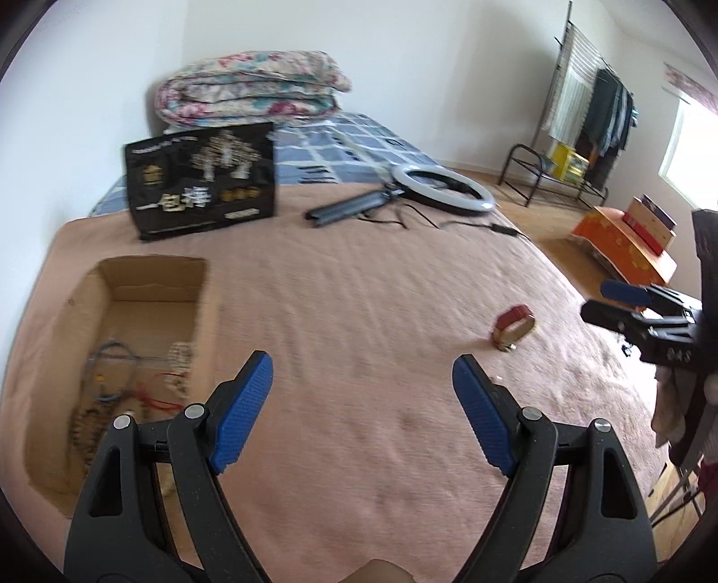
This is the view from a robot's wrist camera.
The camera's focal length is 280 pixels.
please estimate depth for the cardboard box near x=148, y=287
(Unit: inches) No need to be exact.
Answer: It's roughly 10 in from the lens.
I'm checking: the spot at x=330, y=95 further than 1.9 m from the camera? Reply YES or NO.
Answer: NO.
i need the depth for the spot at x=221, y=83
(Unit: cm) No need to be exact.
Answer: 69 cm or so.
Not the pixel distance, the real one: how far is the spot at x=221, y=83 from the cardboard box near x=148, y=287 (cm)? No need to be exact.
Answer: Around 87 cm, point to point.
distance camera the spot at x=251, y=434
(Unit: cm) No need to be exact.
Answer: That's 19 cm.
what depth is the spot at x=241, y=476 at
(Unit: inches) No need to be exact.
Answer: 6 in.
